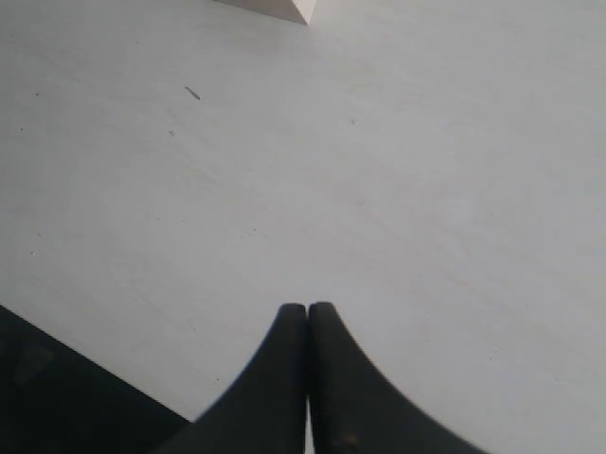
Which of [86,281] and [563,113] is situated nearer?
[563,113]

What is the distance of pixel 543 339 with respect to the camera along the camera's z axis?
28.4cm

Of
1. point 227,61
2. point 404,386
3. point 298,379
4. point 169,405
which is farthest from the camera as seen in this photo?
point 169,405

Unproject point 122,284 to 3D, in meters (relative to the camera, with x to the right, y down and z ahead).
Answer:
(-0.135, 0.057, 0.355)

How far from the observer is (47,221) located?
14.53 inches

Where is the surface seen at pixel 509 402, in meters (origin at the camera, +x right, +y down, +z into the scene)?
(0.129, 0.119, 0.290)

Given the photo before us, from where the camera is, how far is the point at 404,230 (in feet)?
0.99

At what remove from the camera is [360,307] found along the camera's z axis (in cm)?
31.1

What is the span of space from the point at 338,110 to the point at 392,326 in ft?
0.48

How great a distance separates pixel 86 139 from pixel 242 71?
0.13 m

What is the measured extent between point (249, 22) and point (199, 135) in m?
0.09

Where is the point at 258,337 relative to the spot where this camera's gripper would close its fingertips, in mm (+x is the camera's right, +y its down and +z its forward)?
(-31, 57, 210)

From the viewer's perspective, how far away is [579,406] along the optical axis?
0.28 m

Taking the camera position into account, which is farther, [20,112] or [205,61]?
[20,112]

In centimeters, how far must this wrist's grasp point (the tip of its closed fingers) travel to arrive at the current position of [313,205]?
19.9

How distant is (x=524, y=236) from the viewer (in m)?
0.28

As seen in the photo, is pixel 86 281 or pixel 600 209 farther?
pixel 86 281

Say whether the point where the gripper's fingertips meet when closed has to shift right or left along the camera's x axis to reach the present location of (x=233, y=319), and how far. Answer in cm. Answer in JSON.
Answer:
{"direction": "left", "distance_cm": 5.0}

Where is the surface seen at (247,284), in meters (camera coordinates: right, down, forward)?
(-0.038, 0.053, 0.330)

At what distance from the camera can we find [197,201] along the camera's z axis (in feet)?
1.11

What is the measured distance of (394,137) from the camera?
0.985 feet

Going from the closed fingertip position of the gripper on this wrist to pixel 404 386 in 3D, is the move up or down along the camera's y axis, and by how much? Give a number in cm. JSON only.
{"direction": "down", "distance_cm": 8.2}

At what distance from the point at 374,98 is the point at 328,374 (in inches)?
9.64

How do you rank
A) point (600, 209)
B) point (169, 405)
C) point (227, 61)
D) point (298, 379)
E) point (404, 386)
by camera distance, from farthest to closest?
point (169, 405), point (227, 61), point (404, 386), point (600, 209), point (298, 379)

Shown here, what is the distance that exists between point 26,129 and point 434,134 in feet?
1.02

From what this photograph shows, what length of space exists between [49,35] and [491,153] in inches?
13.12

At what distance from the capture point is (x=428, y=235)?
29.8cm
